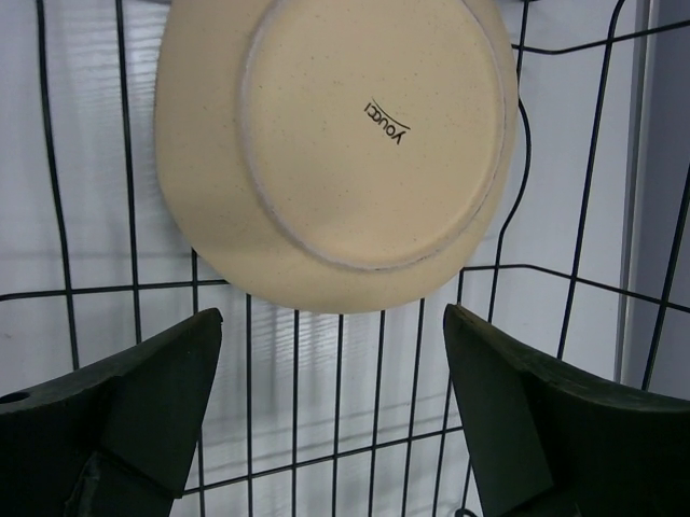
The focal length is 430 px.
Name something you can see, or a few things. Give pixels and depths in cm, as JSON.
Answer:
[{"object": "tan plate", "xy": [332, 287], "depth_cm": 20.6}]

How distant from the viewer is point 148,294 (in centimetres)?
22.1

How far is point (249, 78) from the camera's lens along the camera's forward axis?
0.168 metres

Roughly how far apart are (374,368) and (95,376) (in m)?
0.219

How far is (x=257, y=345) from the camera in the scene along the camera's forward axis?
0.825 feet

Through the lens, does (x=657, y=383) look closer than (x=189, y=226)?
No

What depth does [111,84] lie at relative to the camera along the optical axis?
0.196 meters

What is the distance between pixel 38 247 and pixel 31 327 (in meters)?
0.040

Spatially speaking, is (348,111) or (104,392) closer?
(104,392)

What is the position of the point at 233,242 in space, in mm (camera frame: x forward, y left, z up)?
(186, 50, 8)

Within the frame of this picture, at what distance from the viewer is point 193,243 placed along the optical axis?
185 millimetres

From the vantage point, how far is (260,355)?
25.4 centimetres

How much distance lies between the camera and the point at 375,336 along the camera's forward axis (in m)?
0.284

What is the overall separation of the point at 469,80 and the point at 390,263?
96 mm

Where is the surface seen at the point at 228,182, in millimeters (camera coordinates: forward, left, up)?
(178, 50, 33)

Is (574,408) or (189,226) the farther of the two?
(189,226)

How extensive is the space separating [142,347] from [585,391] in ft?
0.321

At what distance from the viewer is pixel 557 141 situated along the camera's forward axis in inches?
12.39
